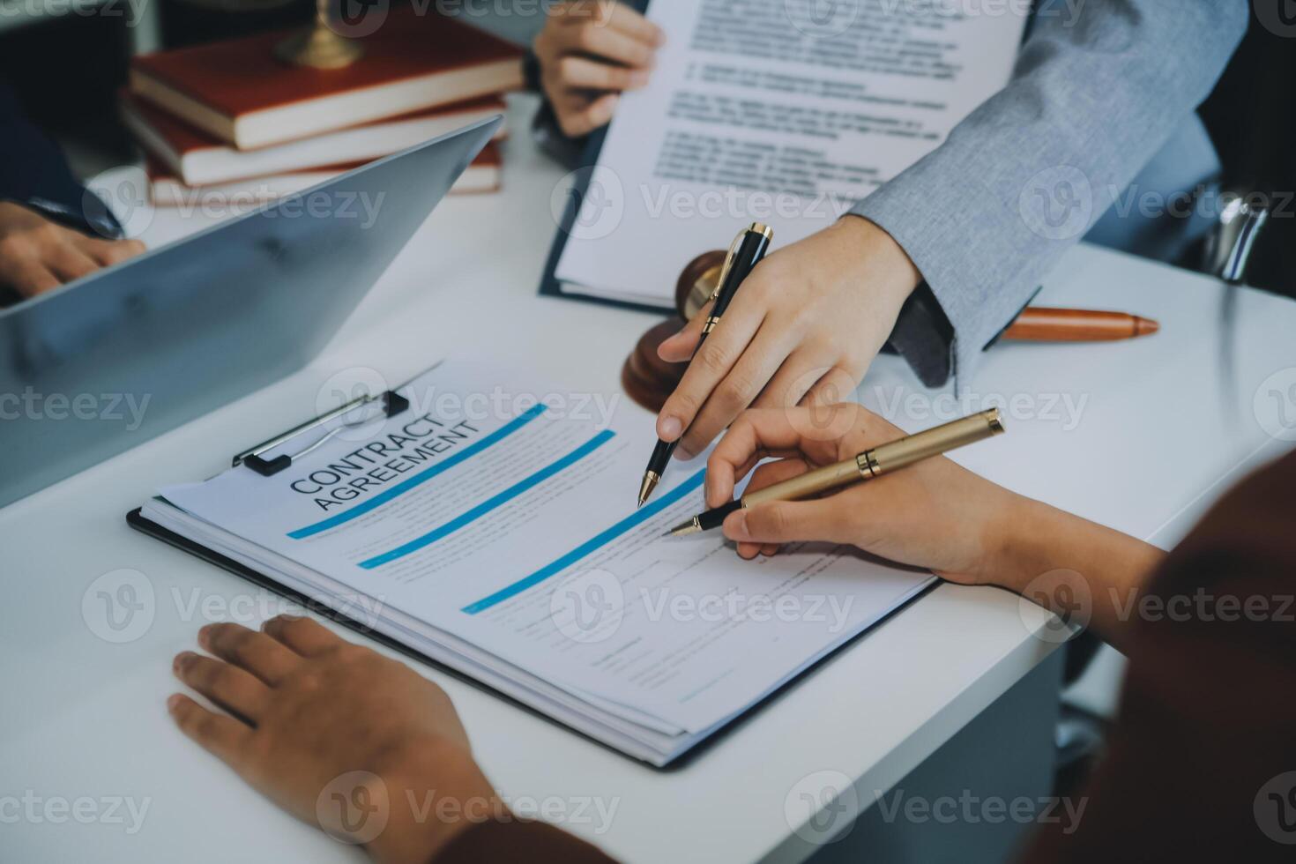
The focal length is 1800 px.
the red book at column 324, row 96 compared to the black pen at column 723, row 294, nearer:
The black pen.
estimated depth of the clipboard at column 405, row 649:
65 cm.
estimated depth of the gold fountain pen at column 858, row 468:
68 cm.
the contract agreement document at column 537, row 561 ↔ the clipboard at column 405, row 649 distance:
6 cm.
